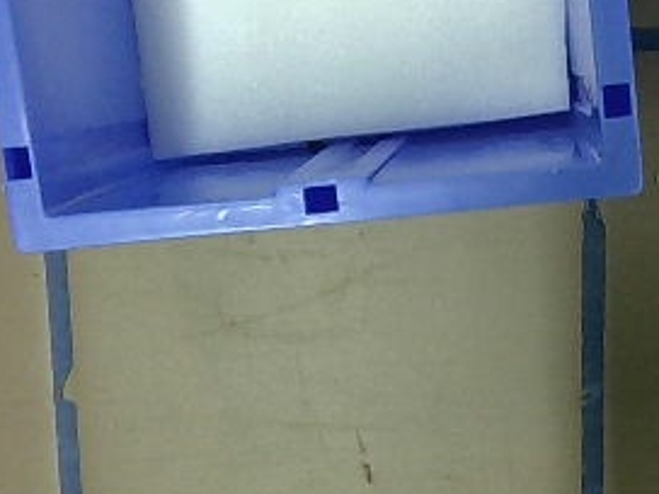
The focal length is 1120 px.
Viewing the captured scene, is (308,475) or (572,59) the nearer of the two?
(572,59)

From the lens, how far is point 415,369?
1.669 ft

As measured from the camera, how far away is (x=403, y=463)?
1.701 feet

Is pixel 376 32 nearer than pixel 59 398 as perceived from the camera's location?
Yes

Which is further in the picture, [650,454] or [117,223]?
[650,454]

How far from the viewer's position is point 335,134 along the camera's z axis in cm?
45.4

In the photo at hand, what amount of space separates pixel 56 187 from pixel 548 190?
16.3cm

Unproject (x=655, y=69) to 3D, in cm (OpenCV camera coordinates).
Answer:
(13.8, -7.6, 46.4)

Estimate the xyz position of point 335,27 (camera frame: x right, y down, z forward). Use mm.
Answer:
(3, -87, 446)

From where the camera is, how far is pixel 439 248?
1.627 ft

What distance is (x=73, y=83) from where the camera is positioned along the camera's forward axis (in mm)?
403

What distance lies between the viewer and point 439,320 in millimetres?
502

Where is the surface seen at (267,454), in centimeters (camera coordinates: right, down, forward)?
(-2.8, 9.6, 52.9)

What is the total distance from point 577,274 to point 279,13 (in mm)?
171

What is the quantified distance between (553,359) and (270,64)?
0.181m

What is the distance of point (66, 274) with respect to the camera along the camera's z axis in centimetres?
52.9

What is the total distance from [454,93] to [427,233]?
0.250 ft

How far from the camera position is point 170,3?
453 mm

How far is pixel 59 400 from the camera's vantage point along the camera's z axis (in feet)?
1.776

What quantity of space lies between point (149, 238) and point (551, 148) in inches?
5.59

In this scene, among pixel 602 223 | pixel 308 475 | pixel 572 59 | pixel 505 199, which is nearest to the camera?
pixel 505 199

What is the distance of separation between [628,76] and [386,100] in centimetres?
13.0

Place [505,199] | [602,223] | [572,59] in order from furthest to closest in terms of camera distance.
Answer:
[602,223] → [572,59] → [505,199]
